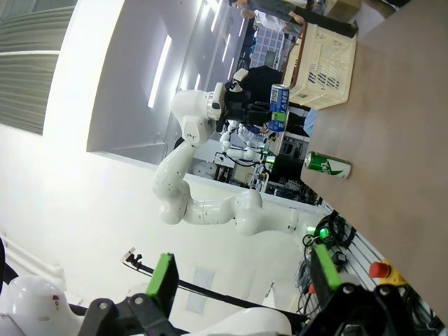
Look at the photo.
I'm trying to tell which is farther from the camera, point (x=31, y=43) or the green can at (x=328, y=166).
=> point (x=31, y=43)
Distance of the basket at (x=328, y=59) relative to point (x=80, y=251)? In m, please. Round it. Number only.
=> 2.6
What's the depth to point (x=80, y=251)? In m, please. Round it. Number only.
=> 2.2
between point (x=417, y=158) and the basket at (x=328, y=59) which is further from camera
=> basket at (x=328, y=59)
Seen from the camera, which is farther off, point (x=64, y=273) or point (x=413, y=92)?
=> point (x=64, y=273)
